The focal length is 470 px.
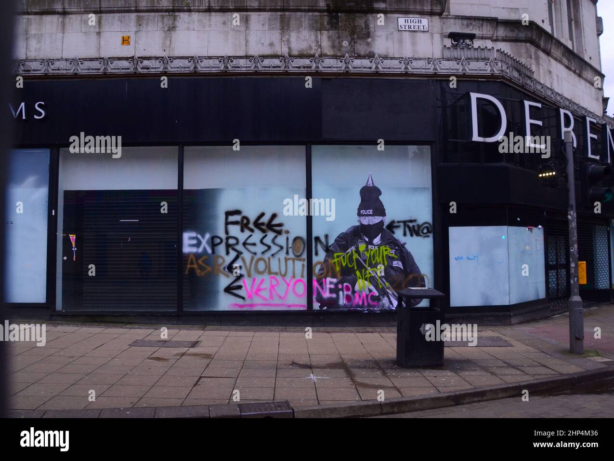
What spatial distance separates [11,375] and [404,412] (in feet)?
16.2

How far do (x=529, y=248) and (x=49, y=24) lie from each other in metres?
13.4

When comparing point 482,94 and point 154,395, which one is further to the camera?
point 482,94

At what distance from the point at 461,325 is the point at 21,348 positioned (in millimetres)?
9169

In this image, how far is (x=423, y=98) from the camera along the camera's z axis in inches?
442

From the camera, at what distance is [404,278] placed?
11060 mm

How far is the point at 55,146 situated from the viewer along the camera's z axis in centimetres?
1116

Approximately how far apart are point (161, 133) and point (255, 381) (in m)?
6.64

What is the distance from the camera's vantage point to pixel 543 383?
689cm

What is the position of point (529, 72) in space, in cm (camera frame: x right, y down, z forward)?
(617, -437, 1287)

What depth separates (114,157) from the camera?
36.9 feet

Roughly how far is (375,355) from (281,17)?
8.29 meters

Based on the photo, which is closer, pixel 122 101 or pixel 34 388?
pixel 34 388

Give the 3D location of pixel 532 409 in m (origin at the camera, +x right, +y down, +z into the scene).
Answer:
(2.89, 2.29, 5.95)

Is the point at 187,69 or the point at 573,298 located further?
the point at 187,69

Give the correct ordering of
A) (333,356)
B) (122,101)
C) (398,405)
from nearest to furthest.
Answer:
(398,405) < (333,356) < (122,101)

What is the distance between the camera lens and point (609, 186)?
1553 cm

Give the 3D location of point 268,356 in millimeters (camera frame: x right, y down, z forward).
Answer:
(-684, 2234, 8261)

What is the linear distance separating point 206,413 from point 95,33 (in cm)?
1011

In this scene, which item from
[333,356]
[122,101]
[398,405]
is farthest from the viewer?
[122,101]

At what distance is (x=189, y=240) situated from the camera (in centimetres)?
1099

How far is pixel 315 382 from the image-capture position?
6761mm

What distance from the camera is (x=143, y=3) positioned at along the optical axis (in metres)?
11.4
